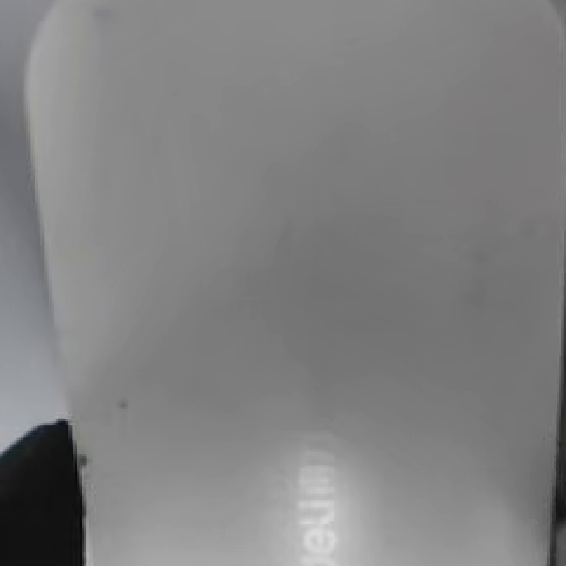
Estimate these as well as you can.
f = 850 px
<question>How far from the camera would you say the eraser at <325, 469> is? Measure in cm. Round it.</question>
<answer>Roughly 11 cm.</answer>
